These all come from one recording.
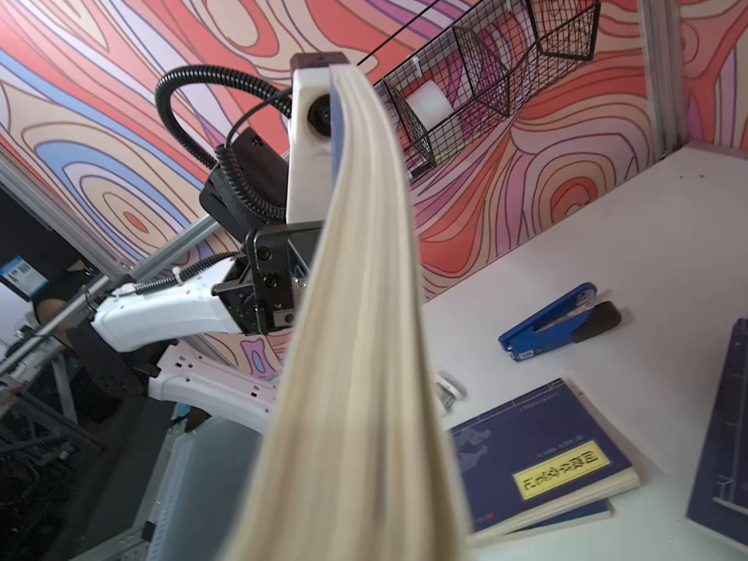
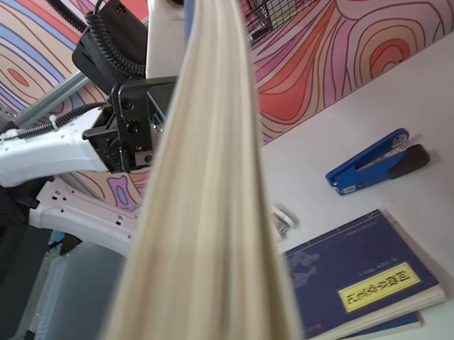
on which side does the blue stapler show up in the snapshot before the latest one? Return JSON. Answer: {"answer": "right"}
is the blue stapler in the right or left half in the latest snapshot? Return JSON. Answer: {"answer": "right"}
